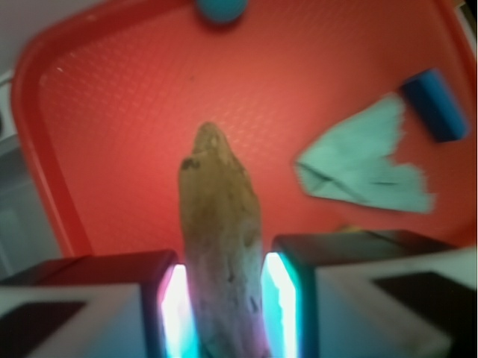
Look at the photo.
The estimated width of the blue block seen at (427, 91) is one inch.
The distance between the camera and the teal cloth comes out to seven inches.
